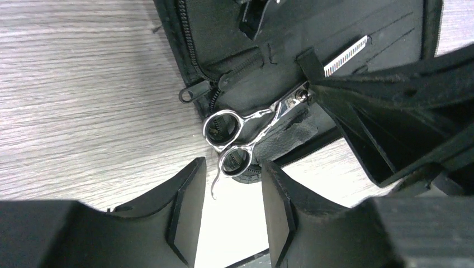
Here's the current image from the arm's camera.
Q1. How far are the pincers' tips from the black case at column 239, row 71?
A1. Approximately 5.7 centimeters.

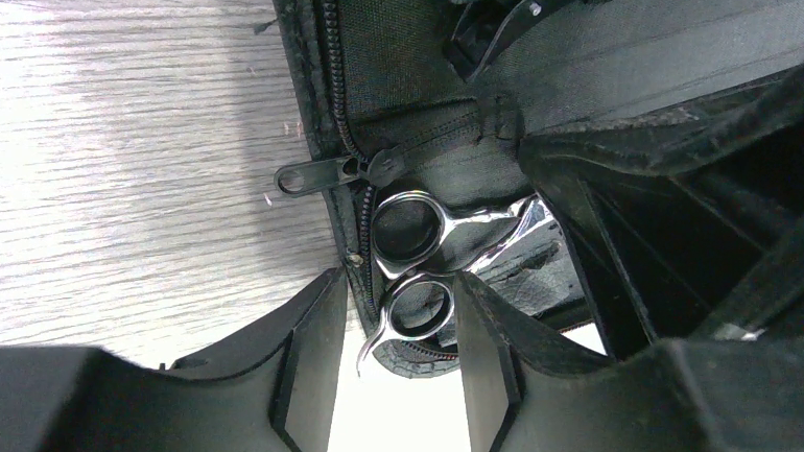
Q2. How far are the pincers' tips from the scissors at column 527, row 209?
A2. Approximately 5.2 centimeters.

